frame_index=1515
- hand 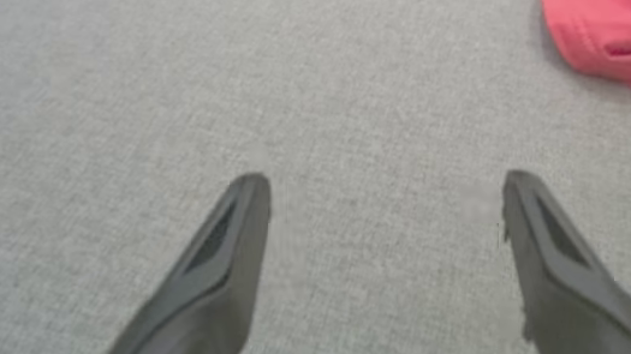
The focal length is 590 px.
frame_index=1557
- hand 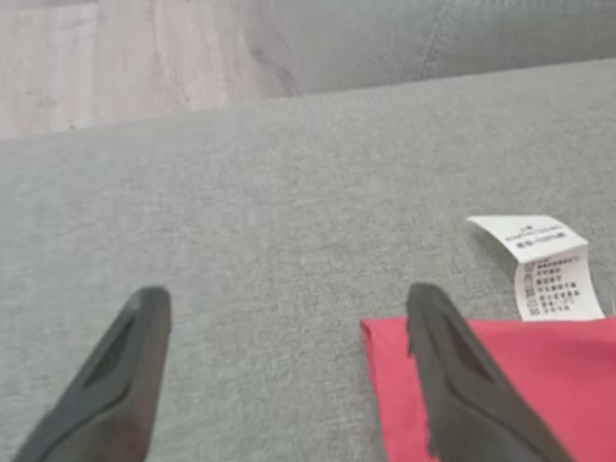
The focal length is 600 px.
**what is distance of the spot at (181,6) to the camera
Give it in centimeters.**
97 centimetres

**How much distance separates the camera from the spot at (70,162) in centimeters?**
25 centimetres

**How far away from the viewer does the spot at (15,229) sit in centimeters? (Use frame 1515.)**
20 centimetres

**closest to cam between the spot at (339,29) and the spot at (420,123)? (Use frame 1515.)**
the spot at (420,123)

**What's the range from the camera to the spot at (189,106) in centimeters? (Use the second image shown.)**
82 centimetres

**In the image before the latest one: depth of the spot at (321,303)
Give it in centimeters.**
19 centimetres

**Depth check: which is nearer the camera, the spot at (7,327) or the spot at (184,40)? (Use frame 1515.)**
the spot at (7,327)

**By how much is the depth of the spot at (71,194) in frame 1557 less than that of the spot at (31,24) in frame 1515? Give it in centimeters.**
6 centimetres

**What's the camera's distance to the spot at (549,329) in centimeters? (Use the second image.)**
18 centimetres

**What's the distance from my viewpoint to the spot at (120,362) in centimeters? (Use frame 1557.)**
8 centimetres

